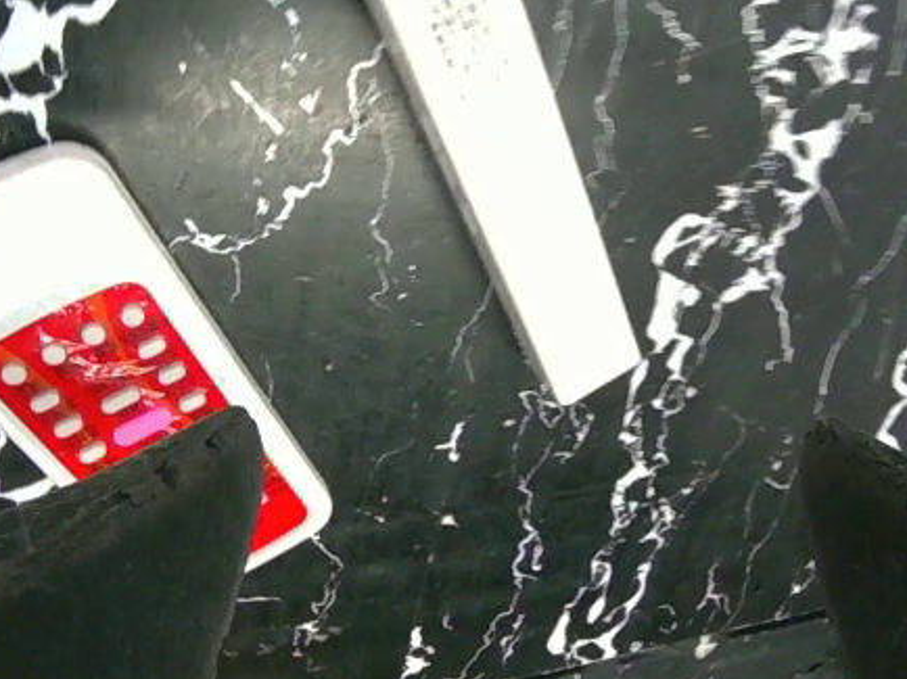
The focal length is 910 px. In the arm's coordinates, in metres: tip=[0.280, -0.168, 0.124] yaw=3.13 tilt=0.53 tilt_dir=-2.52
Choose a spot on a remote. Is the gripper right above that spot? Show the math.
Remote: at (19, 272)
Where the gripper would land: (352, 182)
Error right in the picture ≈ -0.078 m
Error up in the picture ≈ 0.000 m
Picture right, in the arm's axes = (cos(yaw), sin(yaw)) = (cos(3.13), sin(3.13)) = (-1.000, 0.012)
Picture up, in the arm's axes = (-sin(yaw), cos(yaw)) = (-0.012, -1.000)
Move = error right · picture right + error up · picture up = -0.078 · (-1.000, 0.012) + 0.000 · (-0.012, -1.000) = (0.078, -0.001) m
New position = tip + move = (0.280, -0.168) + (0.078, -0.001) = (0.358, -0.169) m
Length of the move = √(0.078² + (-0.001)²) = 0.078 m
Lined up (within 0.02 m)? 0.078 ≥ 0.02, so no
